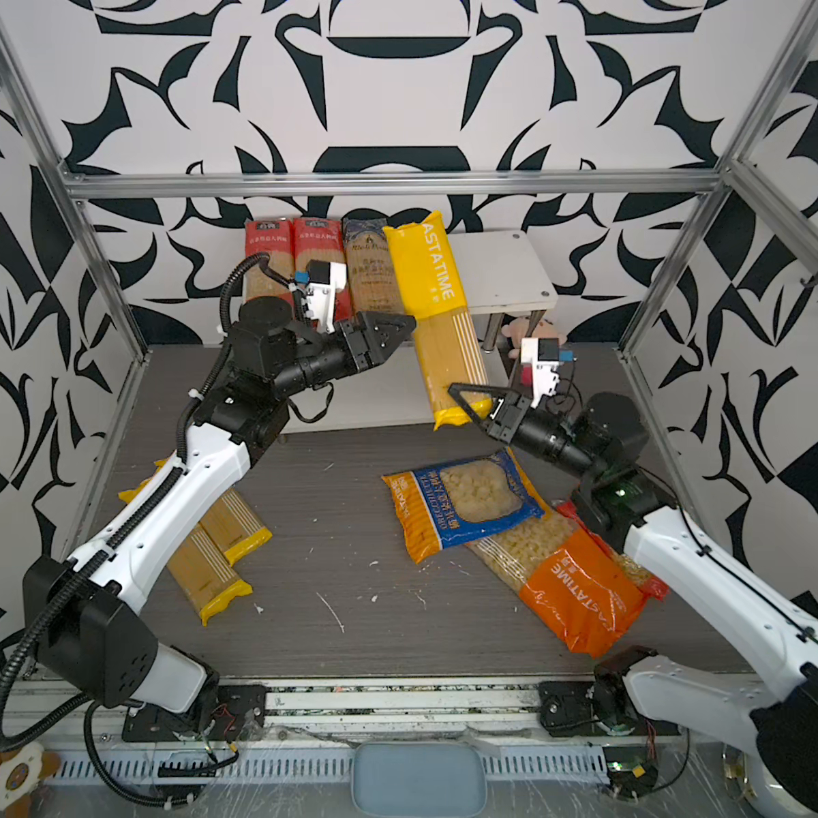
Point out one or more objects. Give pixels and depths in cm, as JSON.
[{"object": "grey blue pad", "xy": [388, 776], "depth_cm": 68.0}, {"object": "blue orange orecchiette bag", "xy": [438, 507], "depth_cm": 91.5}, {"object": "orange pasta bag", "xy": [574, 583], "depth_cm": 84.8}]
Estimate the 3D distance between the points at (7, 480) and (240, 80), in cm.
74.9
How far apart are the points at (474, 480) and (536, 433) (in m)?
0.358
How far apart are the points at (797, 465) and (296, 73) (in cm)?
100.7
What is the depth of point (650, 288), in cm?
116.0
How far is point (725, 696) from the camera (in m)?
0.518
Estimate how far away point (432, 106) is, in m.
0.870
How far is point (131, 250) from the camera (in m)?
1.076
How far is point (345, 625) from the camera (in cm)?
83.9
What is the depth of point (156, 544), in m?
0.457
